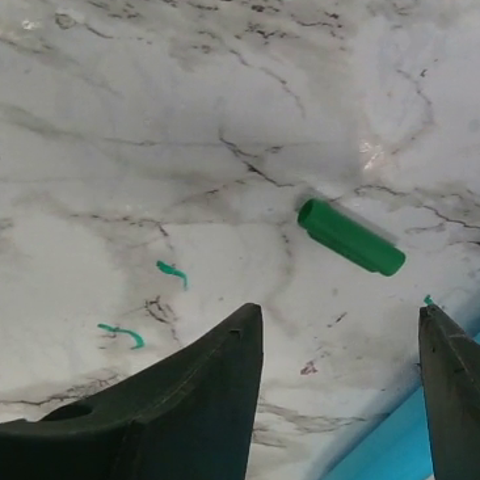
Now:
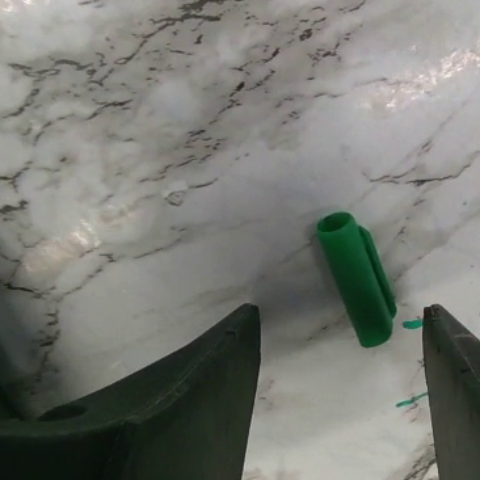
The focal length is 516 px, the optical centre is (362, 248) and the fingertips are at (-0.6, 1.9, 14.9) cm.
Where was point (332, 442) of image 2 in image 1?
[16, 318]
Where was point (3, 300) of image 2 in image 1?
out of view
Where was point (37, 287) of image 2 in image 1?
out of view
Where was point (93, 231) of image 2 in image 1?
out of view
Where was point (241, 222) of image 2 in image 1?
[101, 83]
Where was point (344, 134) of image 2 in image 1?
[229, 91]
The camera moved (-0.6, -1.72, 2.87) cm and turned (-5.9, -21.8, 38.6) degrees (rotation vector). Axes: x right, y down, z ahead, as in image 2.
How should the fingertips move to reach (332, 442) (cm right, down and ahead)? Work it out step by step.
Match in image 1: (16, 318)
Lens distortion: small
Corrected for the turn = (16, 318) rotated by (5.9, 21.8, -38.6) degrees = (325, 374)
Parallax in y = 374 - 442 = -68 px
Pixels from centre = 374 - 248 = 126 px
Depth = (focal length · move down - pixels from centre · move ahead) / parallax = (516 · (-1.72) - 126 · 2.87) / (-68) = (-887.52 - 361.62) / (-68) = -1249.14 / (-68) = 18.4 cm
Right of the camera = (x - centre x) · depth / focal length = (332 - 362) · 18.4 / 516 = -1.1 cm
Down from the camera = (y - centre y) · depth / focal length = (442 - 248) · 18.4 / 516 = 6.9 cm
From the fingertips = (right, down, depth) - fingertips = (-1.1, 6.9, 18.4) - (-0.6, 1.9, 14.9) = (-0.5, 5.0, 3.5) cm
Between the fingers? no
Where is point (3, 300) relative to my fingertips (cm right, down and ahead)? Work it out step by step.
Match in image 1: out of view, so can't triangulate
Estimated depth ≈ 13.3 cm
Right of the camera ≈ -9.4 cm
Down from the camera ≈ 1.4 cm
From the fingertips = (right, down, depth) - fingertips = (-9.4, 1.4, 13.3) - (-0.6, 1.9, 14.9) = (-8.8, -0.5, -1.6) cm
Between the fingers? no
